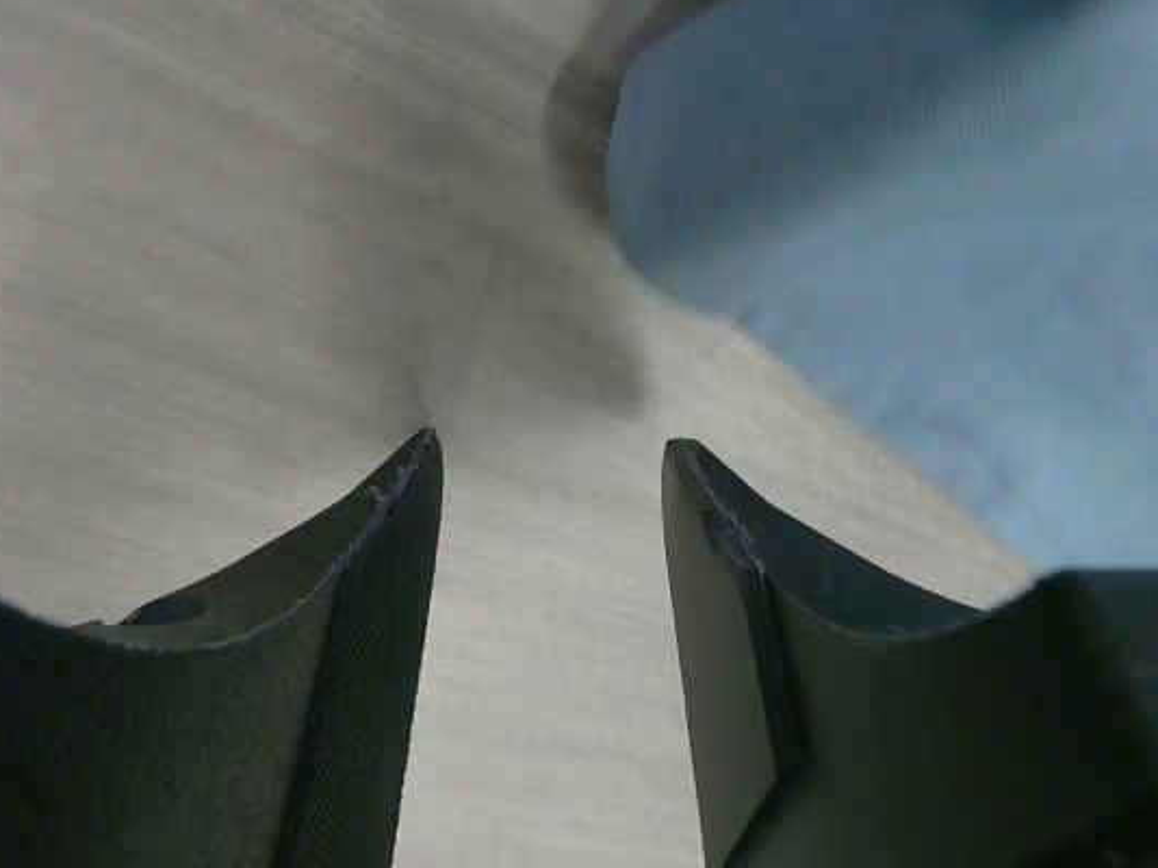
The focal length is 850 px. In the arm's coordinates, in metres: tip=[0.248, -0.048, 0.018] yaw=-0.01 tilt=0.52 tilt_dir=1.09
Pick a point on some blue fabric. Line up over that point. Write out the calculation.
Blue fabric: at (1031, 294)
Where the gripper would land: (546, 433)
Offset right in the picture ≈ 0.099 m
Offset up in the picture ≈ 0.019 m
Picture right, in the arm's axes = (cos(yaw), sin(yaw)) = (cos(-0.01), sin(-0.01)) = (1.000, -0.010)
Picture up, in the arm's axes = (-sin(yaw), cos(yaw)) = (0.010, 1.000)
Move = offset right · picture right + offset up · picture up = 0.099 · (1.000, -0.010) + 0.019 · (0.010, 1.000) = (0.099, 0.018) m
Goal = tip + move = (0.248, -0.048) + (0.099, 0.018) = (0.347, -0.030) m
Length of the move = √(0.099² + 0.018²) = 0.101 m
Already lined up (within 0.02 m)? 0.101 ≥ 0.02, so no
